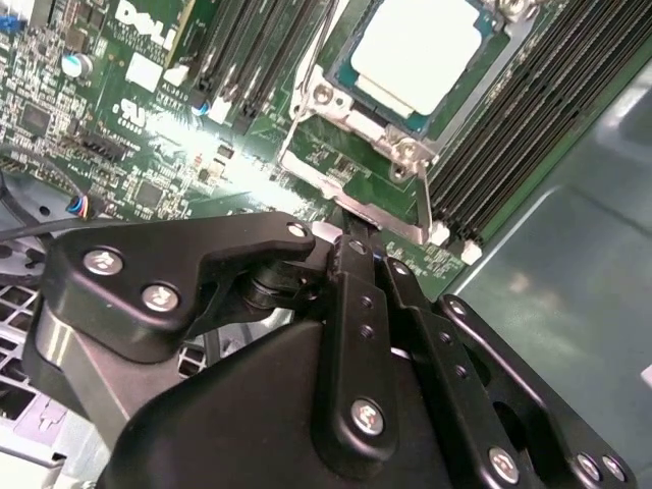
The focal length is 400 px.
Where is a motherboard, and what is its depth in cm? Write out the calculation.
Position in the image: (261, 96)
Edge pixels: (29, 148), (566, 148)
Apparent size = 566 - 29 = 537 px
Physical size ≈ 26.0 cm
Depth = focal length * physical size / apparent size = 400 * 26.0 / 537 = 19.4 cm
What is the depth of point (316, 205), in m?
0.207
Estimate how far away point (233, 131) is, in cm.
19.0
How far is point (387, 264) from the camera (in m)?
0.131
